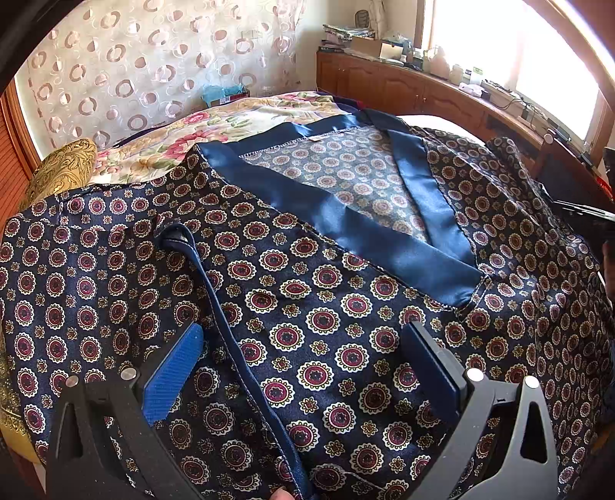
Do you think pixel (282, 442) or pixel (239, 313) is closer to the camera? -> pixel (282, 442)
Do you think pixel (105, 311) or pixel (501, 198) is closer to the camera? -> pixel (105, 311)
please estimate depth for pixel (235, 263)
Measure in cm. -> roughly 13.9 cm
How far away does pixel (220, 294) sit from the point where this was shot? Measure in cm. -> roughly 12.7 cm
